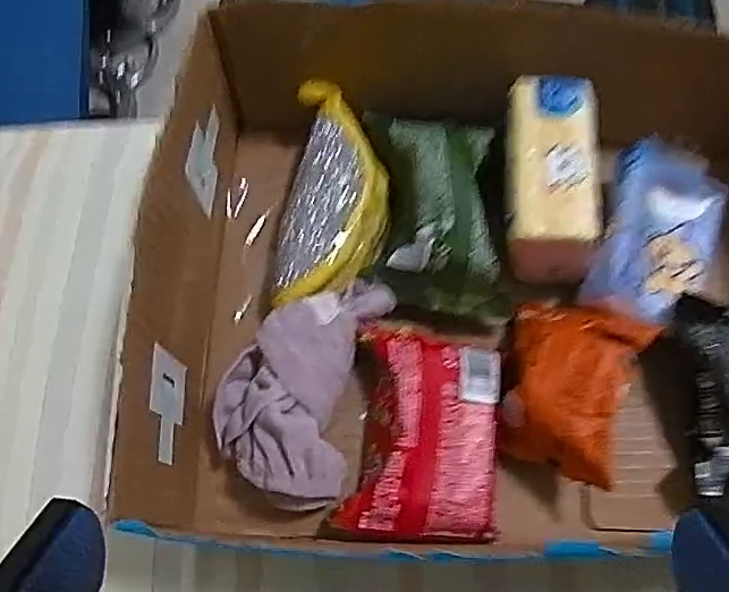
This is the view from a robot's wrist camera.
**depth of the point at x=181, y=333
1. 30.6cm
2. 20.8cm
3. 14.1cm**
1. 30.6cm

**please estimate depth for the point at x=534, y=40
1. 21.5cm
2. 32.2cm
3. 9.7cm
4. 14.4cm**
2. 32.2cm

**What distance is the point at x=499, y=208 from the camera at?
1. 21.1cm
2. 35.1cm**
2. 35.1cm

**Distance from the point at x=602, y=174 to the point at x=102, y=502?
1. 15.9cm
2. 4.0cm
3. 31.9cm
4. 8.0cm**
3. 31.9cm

